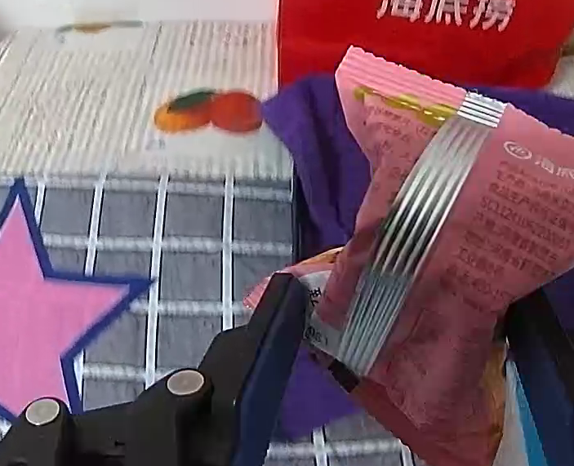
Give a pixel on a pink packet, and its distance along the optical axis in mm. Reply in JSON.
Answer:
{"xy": [454, 237], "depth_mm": 91}

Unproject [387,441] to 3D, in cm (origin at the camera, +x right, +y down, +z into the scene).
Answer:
(4.5, 10.7, 23.6)

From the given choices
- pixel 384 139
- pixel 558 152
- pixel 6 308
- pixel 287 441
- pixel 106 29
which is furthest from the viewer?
pixel 106 29

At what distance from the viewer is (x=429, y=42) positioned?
0.324 m

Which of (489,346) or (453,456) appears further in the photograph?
(453,456)

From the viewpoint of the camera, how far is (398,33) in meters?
0.320

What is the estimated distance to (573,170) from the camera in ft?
0.258

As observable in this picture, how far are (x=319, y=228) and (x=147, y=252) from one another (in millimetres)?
103

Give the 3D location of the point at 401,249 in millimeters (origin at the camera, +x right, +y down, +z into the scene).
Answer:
(22, 3, 96)

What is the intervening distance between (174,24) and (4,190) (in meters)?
0.218

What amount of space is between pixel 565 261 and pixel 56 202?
299mm

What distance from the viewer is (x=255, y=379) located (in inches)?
3.26

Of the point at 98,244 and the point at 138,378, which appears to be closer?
the point at 138,378

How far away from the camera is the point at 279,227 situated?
0.304 m

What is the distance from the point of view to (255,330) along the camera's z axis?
9.4cm

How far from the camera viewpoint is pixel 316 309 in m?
0.114

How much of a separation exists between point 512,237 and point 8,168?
0.343 m

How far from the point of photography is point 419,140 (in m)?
0.096
